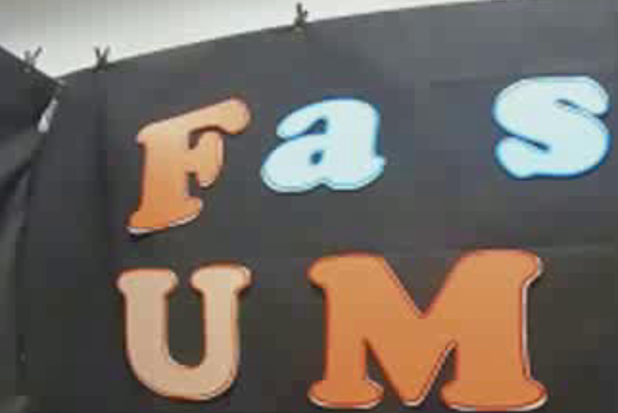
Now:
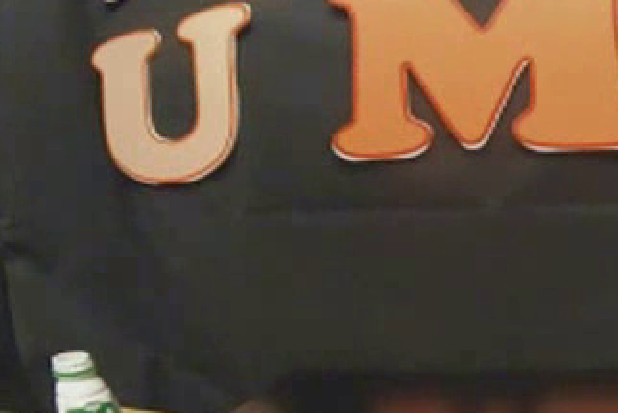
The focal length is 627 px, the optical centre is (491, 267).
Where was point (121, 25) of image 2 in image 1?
[143, 259]
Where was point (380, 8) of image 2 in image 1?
[348, 292]
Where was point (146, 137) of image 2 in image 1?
[163, 360]
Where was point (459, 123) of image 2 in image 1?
[402, 387]
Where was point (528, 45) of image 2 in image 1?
[455, 330]
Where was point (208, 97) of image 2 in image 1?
[214, 339]
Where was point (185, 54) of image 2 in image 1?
[196, 300]
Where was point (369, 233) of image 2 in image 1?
out of view
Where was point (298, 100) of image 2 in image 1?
[283, 350]
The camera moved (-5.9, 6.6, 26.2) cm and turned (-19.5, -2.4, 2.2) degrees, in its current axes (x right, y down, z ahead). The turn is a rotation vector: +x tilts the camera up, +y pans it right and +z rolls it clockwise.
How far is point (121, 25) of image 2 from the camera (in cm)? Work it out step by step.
Same point in image 1: (143, 259)
Lens distortion: too large to triangulate
Depth by eye ≈ 79.5 cm
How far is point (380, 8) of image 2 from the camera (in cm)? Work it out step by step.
Same point in image 1: (348, 292)
Lens distortion: too large to triangulate
Depth by eye ≈ 70.7 cm
